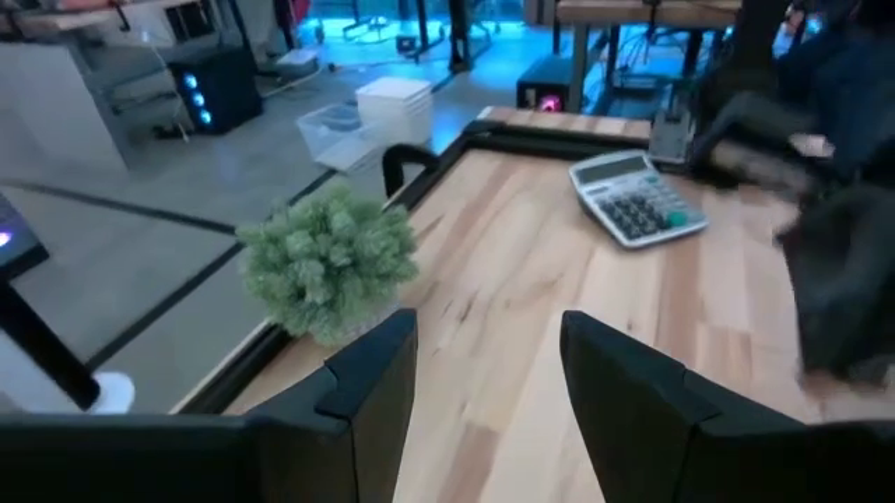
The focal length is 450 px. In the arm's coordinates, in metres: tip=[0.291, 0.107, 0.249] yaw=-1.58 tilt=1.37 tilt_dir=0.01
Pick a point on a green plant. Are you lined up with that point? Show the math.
Green plant: pixel (327, 264)
Spot straight below the gripper: below the image
Offset right in the image ≈ -0.124 m
Offset up in the image ≈ 0.230 m
Image right, in the arm's axes = (cos(yaw), sin(yaw)) = (cos(-1.58), sin(-1.58)) = (-0.009, -1.000)
Image up, in the arm's axes = (-sin(yaw), cos(yaw)) = (1.000, -0.009)
Move = offset right * image right + offset up * image up = -0.124 * (-0.009, -1.000) + 0.230 * (1.000, -0.009) = (0.231, 0.122) m
New position = tip + move = (0.291, 0.107) + (0.231, 0.122) = (0.522, 0.229) m
Length of the move = sqrt(0.231^2 + 0.122^2) = 0.261 m
Lined up (within 0.02 m)? 0.261 >= 0.02, so no
